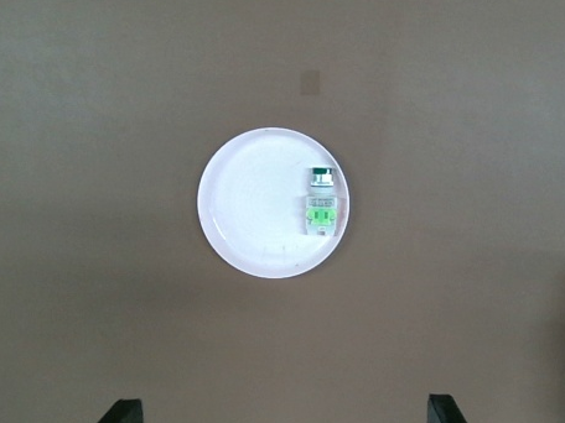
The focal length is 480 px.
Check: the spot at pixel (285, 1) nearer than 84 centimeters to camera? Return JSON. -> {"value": true}
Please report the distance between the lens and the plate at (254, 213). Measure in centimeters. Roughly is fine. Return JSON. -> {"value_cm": 61}
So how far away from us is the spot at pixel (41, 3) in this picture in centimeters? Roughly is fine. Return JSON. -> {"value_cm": 59}
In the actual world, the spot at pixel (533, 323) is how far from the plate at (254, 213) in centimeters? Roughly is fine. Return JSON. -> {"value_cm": 39}
